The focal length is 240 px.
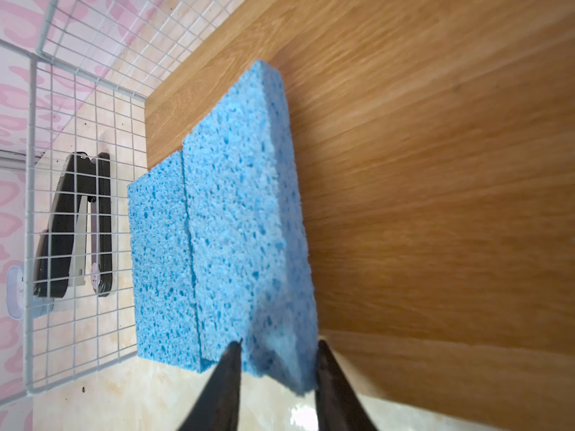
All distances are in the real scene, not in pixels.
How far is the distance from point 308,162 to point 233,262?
0.179ft

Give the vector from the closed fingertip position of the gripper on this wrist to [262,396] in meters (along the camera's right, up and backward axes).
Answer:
(-0.009, -0.048, -0.046)

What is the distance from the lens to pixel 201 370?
0.13 m

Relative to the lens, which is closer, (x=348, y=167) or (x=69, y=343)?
(x=348, y=167)

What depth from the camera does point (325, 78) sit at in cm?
10.8

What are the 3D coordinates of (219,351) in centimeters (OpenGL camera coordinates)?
(-3.3, -6.2, -11.5)

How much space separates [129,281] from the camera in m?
0.24

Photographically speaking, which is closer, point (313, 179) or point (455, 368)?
point (455, 368)

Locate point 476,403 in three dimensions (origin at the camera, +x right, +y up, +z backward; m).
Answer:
(0.058, -0.054, -0.076)

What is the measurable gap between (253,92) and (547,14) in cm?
9.0

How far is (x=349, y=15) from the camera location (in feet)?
0.34

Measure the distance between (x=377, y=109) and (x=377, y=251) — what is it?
51 millimetres

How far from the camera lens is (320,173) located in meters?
0.11

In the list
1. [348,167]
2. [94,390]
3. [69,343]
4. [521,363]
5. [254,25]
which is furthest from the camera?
[69,343]

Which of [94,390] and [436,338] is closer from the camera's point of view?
[436,338]

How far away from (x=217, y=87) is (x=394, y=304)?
0.15 metres

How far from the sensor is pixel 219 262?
11.4cm

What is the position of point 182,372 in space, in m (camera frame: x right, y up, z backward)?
(-0.083, -0.116, -0.185)

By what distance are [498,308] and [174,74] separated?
0.724 feet

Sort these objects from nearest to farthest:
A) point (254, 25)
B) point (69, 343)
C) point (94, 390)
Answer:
1. point (254, 25)
2. point (94, 390)
3. point (69, 343)

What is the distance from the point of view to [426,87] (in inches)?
3.39

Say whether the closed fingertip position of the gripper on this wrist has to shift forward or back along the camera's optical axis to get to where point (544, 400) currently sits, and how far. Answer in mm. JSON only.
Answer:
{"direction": "back", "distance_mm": 25}

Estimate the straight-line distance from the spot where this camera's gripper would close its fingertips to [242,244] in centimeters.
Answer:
4.3

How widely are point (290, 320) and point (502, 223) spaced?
7.1cm

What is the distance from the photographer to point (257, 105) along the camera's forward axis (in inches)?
3.86

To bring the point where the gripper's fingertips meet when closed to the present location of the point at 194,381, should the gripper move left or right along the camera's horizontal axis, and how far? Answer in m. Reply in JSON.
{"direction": "left", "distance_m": 0.064}

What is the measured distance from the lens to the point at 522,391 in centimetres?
7.1
